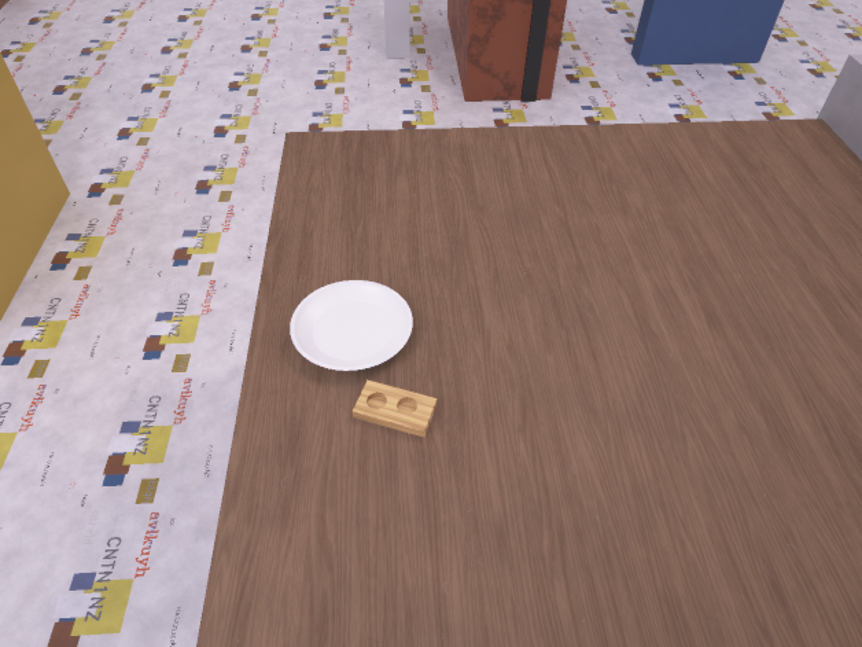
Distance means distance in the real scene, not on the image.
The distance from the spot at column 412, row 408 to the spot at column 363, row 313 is 15 centimeters.
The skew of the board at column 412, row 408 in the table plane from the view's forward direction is 73°.
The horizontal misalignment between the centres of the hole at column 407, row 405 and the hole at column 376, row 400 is 3 centimeters.
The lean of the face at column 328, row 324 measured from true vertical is 90°.
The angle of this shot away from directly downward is 42°.
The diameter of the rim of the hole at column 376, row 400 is 2 centimeters.
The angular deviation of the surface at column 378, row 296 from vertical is 58°.
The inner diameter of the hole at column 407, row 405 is 2 centimeters.
